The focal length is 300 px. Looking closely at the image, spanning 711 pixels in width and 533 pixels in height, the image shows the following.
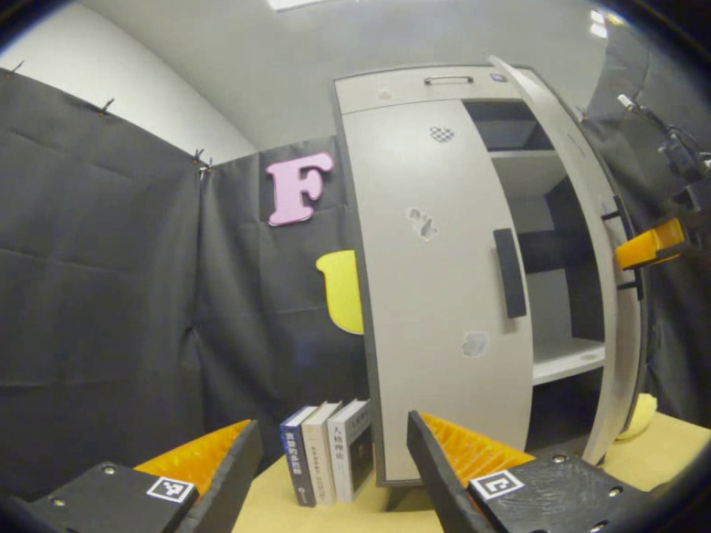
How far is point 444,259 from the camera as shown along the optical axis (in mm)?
460

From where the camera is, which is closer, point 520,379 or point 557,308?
point 520,379

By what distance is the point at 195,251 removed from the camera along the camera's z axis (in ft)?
3.668

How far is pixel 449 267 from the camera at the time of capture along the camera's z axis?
45.6 cm

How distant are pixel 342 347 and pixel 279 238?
54.3 centimetres

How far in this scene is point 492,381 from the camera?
40.7 cm

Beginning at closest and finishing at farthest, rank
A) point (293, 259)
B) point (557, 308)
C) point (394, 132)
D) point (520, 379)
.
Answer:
1. point (520, 379)
2. point (394, 132)
3. point (557, 308)
4. point (293, 259)

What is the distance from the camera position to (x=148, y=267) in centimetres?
82.8

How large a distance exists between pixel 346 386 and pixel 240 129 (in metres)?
2.698

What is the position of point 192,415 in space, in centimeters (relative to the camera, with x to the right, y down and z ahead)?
(-60.6, 64.0, 84.0)

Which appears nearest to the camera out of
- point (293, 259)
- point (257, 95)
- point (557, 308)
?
point (557, 308)

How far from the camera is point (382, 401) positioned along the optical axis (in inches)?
17.51

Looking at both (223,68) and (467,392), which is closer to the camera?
(467,392)

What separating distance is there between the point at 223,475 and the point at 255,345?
1064 mm

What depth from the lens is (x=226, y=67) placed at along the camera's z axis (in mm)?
1618

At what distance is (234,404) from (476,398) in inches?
39.03

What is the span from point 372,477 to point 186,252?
3.746ft

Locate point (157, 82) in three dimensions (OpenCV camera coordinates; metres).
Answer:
(-1.315, -1.486, 1.272)

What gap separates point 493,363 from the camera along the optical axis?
0.412m

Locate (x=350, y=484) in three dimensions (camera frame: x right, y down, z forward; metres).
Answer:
(0.002, 0.577, 0.504)

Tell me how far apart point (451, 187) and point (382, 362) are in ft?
1.174

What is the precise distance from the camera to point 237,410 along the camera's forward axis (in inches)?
39.06

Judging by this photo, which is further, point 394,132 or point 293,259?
point 293,259
